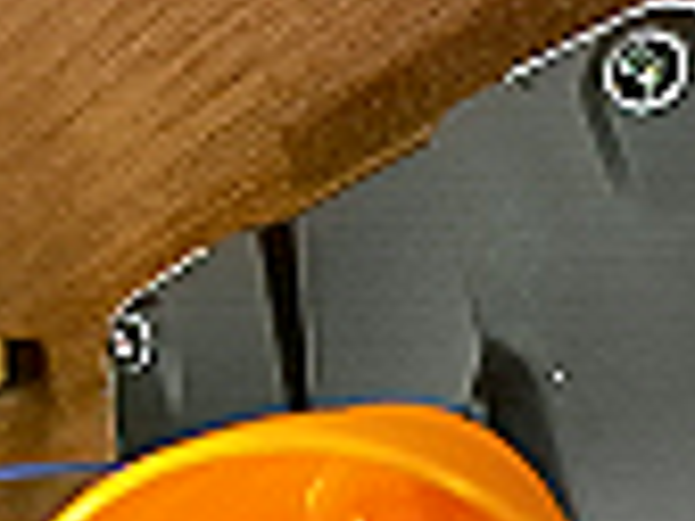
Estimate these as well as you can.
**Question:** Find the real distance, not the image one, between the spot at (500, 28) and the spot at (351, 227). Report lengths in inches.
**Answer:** 14.0

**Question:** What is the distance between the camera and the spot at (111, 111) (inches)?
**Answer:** 49.9

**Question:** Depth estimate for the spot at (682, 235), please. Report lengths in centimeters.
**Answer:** 43.7

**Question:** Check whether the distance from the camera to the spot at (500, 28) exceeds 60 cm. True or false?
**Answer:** True.

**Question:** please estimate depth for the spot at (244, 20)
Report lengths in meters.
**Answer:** 1.100

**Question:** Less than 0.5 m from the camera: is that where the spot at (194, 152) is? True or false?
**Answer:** False.

